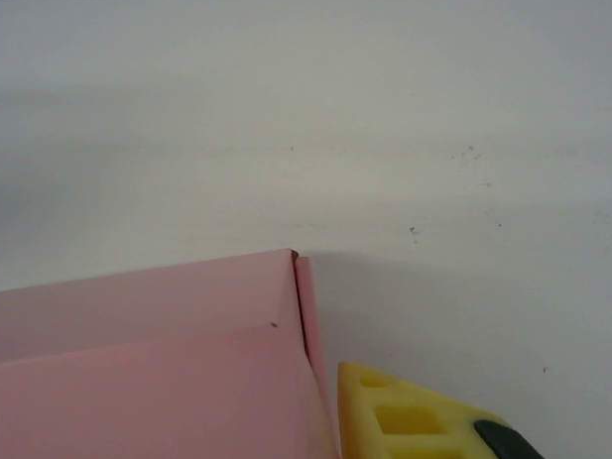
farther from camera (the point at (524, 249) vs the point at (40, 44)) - The point at (40, 44)
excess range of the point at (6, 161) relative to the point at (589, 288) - 3.8 in
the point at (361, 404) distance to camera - 2.8 in
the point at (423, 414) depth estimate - 2.8 in
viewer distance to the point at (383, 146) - 9.4 in
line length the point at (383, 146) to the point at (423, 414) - 7.5 in
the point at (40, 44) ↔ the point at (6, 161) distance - 6.9 in
